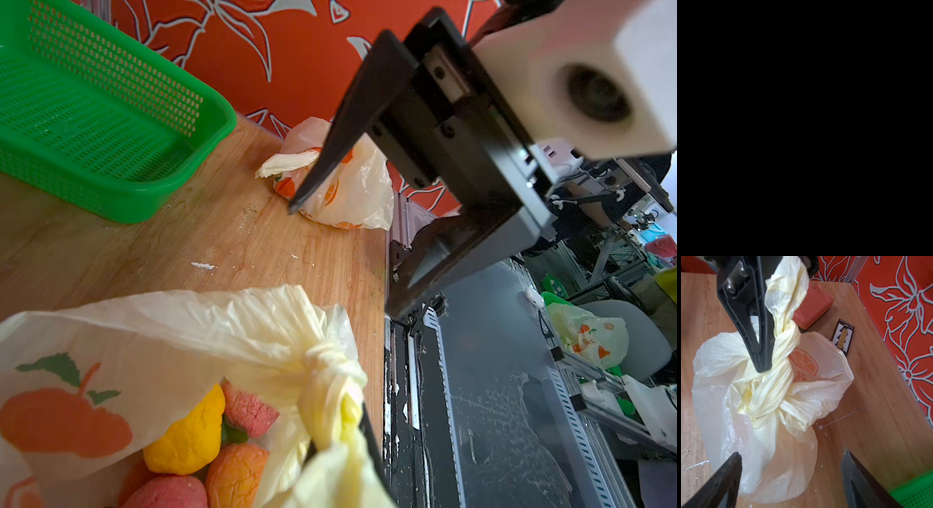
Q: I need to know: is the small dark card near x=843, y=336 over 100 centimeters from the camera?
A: no
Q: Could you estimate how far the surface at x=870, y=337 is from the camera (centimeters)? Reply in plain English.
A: I'd estimate 58.4 centimeters.
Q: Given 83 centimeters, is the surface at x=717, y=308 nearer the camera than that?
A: yes
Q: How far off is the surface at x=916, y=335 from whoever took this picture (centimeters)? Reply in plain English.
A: The camera is 52.4 centimeters from the surface at x=916, y=335.
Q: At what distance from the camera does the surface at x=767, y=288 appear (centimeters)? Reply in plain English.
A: 9.8 centimeters or so.
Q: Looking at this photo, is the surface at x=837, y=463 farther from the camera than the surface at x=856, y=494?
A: yes
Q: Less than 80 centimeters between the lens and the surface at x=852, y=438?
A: yes
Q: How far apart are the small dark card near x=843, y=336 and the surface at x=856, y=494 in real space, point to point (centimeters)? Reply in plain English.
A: Best guess: 47.8 centimeters.
